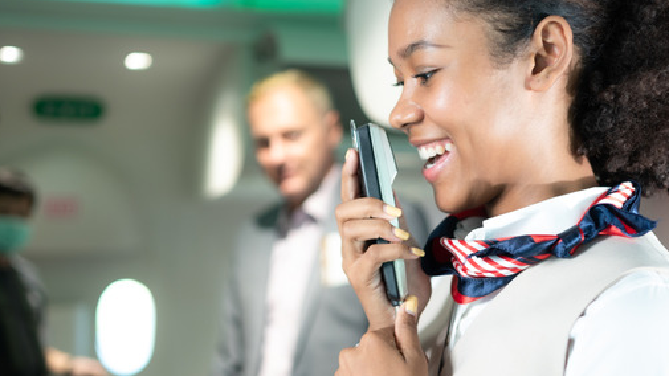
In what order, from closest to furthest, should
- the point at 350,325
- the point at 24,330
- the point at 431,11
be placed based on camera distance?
1. the point at 431,11
2. the point at 350,325
3. the point at 24,330

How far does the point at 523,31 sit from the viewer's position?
637mm

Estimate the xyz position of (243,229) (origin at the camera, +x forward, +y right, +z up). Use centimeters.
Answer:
(228, -26, -12)

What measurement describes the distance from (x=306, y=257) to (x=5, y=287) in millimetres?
875

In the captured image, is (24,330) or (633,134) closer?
(633,134)

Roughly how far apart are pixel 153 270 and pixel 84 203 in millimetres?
299

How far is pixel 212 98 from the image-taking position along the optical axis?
2565 mm

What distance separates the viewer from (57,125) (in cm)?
245

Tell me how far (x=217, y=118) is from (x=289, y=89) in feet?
0.97

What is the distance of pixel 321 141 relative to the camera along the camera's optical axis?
2.17 meters

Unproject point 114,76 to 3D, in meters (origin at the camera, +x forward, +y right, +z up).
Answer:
(2.49, -0.70, 0.35)

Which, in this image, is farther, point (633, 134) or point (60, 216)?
point (60, 216)

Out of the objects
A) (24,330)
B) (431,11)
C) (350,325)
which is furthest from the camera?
(24,330)

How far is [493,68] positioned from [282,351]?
4.78 feet

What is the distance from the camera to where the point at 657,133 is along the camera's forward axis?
26.5 inches

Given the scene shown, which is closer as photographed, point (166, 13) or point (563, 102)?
point (563, 102)

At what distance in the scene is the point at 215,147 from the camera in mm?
2530

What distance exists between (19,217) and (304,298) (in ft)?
3.13

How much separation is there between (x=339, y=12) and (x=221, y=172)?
0.65 m

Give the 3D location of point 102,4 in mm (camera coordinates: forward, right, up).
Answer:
(2422, -716, 567)

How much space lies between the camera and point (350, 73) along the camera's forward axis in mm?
2450

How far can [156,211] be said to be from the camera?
8.33 ft

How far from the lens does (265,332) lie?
202cm
